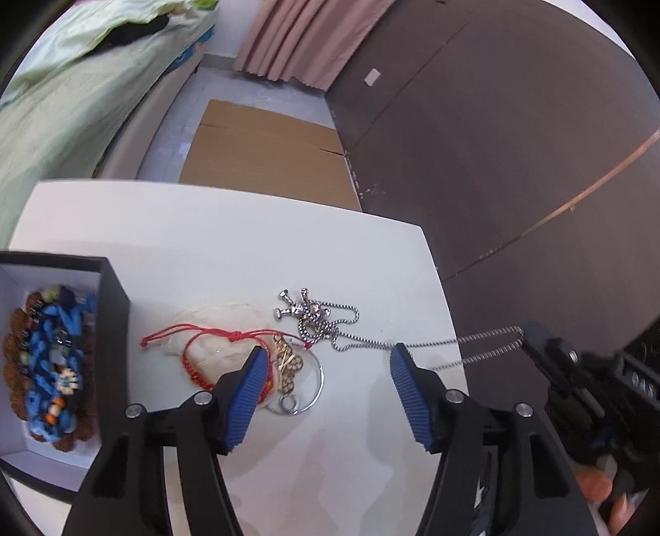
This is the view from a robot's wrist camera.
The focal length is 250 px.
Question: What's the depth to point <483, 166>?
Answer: ~53.7 centimetres

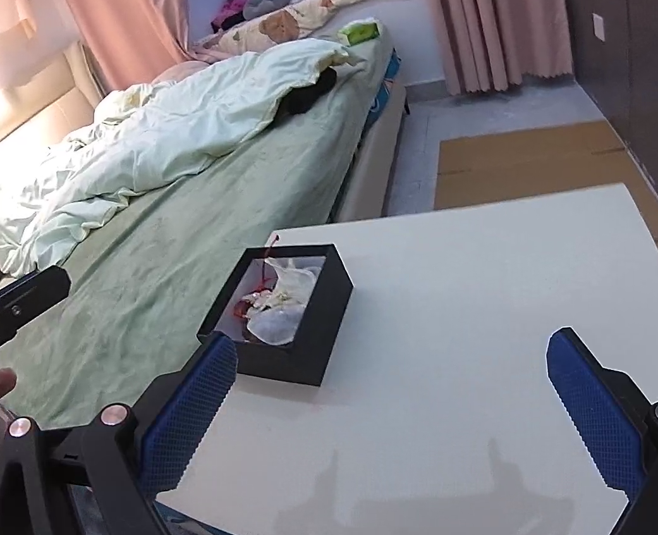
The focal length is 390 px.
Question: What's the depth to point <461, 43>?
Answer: ~141.1 centimetres

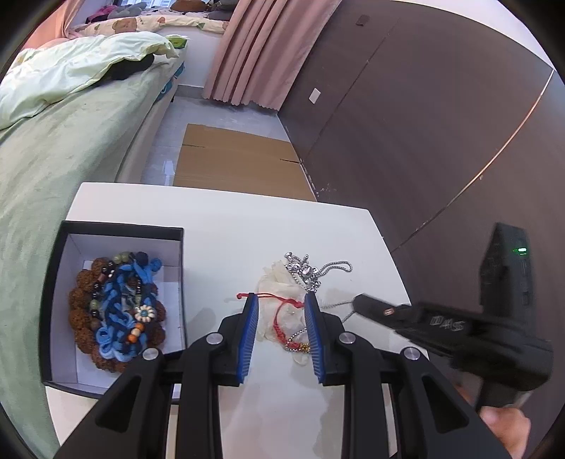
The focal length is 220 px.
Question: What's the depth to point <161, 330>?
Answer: ~13.7 centimetres

